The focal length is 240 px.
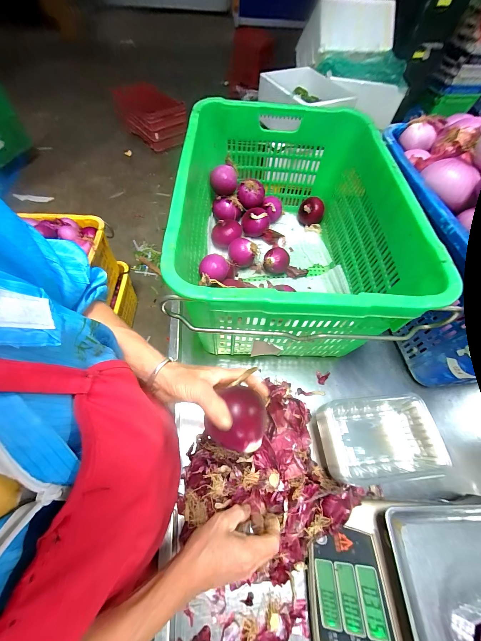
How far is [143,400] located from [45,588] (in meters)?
0.14

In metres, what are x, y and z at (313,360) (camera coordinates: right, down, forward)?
(0.175, 0.096, 0.576)

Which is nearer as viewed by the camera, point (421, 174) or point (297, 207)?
point (421, 174)

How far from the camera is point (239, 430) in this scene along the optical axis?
0.28 metres

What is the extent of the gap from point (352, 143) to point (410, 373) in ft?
1.92

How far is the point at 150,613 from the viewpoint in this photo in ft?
0.79

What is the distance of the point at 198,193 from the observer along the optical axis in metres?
0.61

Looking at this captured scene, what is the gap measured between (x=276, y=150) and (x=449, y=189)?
0.42 m

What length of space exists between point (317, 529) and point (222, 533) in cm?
17.5

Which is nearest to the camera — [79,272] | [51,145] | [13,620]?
[13,620]

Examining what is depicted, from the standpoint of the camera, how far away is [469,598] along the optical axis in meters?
0.31

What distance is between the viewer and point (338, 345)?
0.50 m

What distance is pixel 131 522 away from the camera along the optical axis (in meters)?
0.22

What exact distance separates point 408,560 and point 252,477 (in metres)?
0.23

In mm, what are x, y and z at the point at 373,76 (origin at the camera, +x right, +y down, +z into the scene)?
(821, -1510, 1490)

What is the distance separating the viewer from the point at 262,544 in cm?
29.0

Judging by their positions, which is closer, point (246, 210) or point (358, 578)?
point (358, 578)

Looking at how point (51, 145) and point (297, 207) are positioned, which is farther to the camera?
point (51, 145)

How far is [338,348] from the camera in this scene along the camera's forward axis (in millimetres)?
512

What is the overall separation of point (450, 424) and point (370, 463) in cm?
27.1

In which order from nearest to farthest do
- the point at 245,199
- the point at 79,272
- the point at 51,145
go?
1. the point at 79,272
2. the point at 245,199
3. the point at 51,145

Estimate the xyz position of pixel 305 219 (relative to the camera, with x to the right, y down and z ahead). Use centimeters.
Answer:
(20.1, -31.3, 74.7)

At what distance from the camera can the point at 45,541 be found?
155 mm
